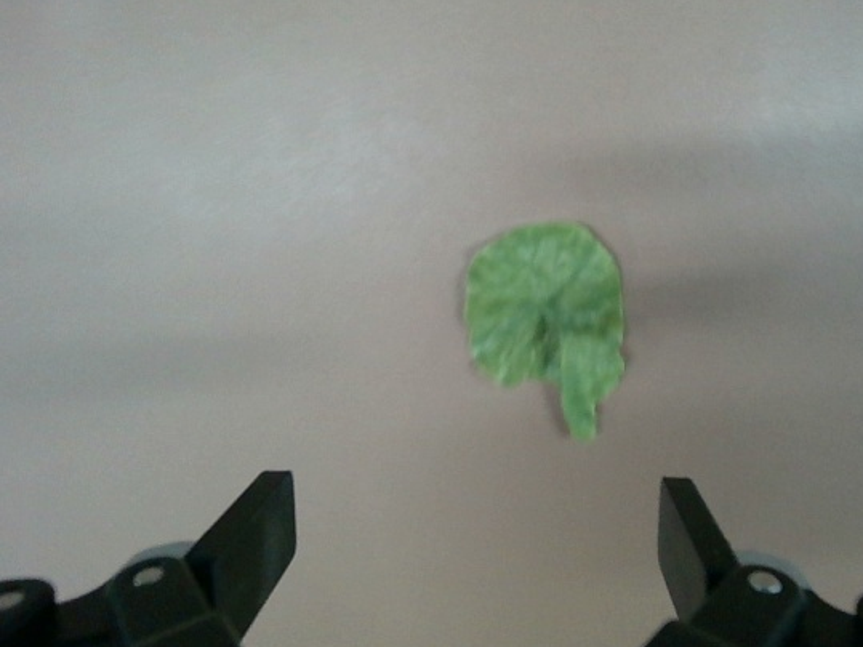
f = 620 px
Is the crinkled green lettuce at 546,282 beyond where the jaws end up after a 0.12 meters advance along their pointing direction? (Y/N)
Y
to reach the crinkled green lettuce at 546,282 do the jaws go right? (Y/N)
Y
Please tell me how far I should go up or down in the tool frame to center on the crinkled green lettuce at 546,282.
up: 0.035 meters
